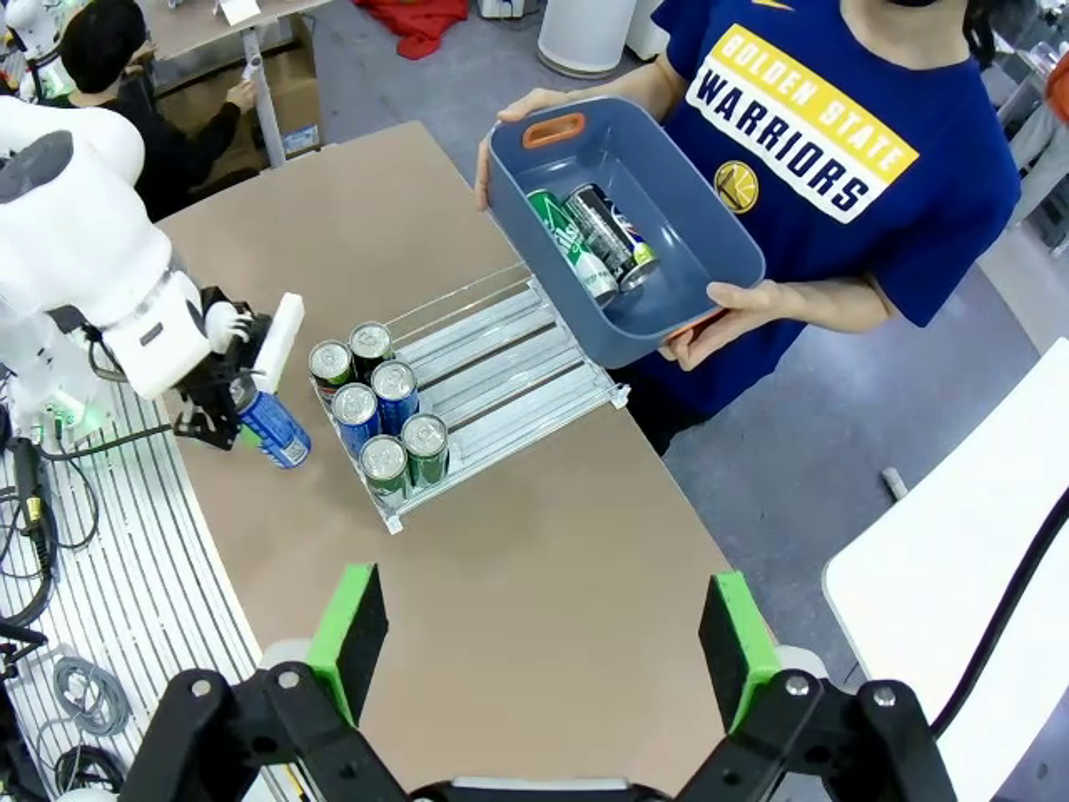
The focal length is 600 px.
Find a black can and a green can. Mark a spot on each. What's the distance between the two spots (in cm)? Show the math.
Black can: pixel (618, 243), depth: about 58.9 cm
Green can: pixel (425, 435), depth: about 65.8 cm
Offset in the image plane: about 28.5 cm
Depth offset = 65.8 - 58.9 = 6.9 cm
Straight-line distance = sqrt(offset in the image plane^2 + depth offset^2) = sqrt(28.5^2 + 6.9^2) = 29.3 cm
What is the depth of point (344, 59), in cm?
234.1
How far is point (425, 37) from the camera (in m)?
2.408
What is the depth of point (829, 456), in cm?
190.5
